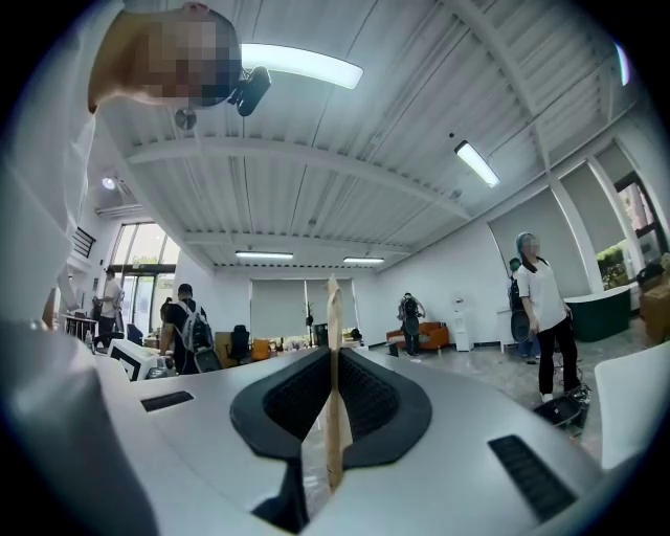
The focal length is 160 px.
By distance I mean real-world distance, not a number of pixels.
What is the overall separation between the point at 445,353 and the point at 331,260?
3943 millimetres

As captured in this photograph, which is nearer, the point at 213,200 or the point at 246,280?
the point at 213,200

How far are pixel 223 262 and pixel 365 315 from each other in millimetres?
4964

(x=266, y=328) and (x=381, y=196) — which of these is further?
(x=266, y=328)

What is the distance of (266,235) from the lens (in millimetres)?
3055

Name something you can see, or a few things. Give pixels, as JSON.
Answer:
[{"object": "thin tan wooden slab", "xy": [333, 398]}]

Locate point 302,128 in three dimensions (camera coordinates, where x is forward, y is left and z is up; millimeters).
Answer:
(1260, 337, 1438)

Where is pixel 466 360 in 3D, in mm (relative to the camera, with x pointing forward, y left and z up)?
(2156, -2380, -1639)

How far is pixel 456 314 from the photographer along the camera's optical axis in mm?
2877

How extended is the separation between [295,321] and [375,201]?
409.0cm

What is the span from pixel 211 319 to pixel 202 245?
2.20 meters

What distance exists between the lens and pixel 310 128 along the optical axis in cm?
127.4

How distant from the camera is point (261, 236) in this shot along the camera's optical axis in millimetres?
3004

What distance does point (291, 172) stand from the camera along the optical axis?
5.867 ft

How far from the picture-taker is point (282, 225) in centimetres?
286.3

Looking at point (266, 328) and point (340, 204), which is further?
point (266, 328)

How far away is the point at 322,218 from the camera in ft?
9.20

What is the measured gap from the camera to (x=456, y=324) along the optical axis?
2.85 meters
